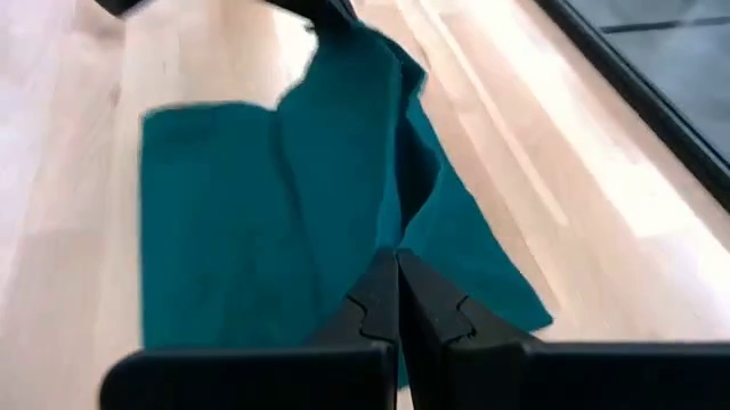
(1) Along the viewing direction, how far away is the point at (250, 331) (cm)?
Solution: It's about 21.8 cm away.
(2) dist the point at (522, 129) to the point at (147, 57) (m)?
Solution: Looks like 0.355 m.
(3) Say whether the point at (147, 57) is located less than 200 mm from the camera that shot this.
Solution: no
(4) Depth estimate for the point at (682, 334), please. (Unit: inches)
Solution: It's 9.9 in away.
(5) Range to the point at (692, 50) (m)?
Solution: Estimated at 2.048 m.
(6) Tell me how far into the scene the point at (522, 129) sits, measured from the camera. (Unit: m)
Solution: Somewhere near 0.347 m.
